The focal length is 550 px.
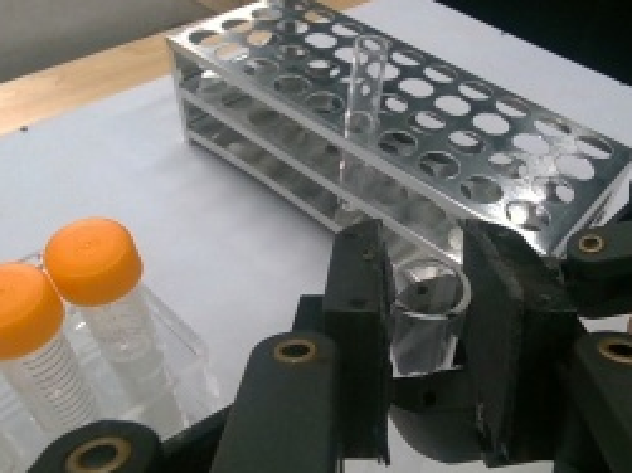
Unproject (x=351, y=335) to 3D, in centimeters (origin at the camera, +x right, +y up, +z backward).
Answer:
(0.5, -1.4, -7.8)

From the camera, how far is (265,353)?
0.242 ft

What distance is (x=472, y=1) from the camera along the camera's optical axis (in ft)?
3.838

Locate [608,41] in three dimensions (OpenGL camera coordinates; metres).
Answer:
(0.537, 0.359, -0.968)

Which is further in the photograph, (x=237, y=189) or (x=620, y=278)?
(x=237, y=189)

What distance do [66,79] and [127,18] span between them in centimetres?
181.2

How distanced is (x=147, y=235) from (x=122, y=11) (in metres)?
2.089

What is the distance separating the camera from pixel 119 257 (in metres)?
0.138

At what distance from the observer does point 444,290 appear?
4.15 inches

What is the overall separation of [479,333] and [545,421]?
0.059 feet

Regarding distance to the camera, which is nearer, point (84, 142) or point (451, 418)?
point (451, 418)

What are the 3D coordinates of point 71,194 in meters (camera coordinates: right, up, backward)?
(-0.142, 0.024, -0.335)

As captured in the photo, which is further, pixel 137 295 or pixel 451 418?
pixel 137 295

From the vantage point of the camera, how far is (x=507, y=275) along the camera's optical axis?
0.084m

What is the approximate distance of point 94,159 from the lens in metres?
0.360

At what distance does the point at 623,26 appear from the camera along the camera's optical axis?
0.936m

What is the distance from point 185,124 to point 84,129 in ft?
0.240

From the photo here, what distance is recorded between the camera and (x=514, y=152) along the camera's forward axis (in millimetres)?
252

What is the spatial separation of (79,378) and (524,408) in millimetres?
119

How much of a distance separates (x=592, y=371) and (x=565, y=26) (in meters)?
1.139

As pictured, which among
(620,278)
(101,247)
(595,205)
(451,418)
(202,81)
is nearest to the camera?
(451,418)

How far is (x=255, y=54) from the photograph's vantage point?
12.27 inches

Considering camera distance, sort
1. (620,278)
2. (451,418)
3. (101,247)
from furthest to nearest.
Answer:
(101,247) → (620,278) → (451,418)
